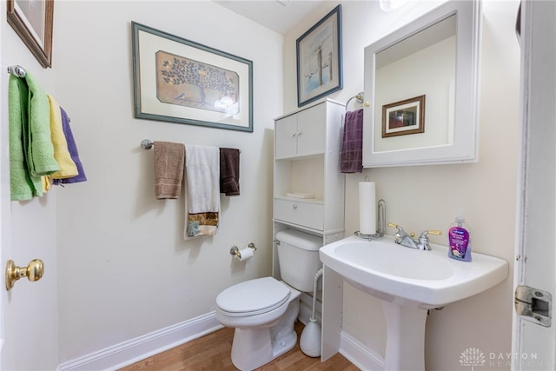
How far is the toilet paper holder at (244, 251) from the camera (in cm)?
168.2
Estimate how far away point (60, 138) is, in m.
0.79
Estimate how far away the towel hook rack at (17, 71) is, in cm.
58.7
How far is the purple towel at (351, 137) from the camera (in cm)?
123.6
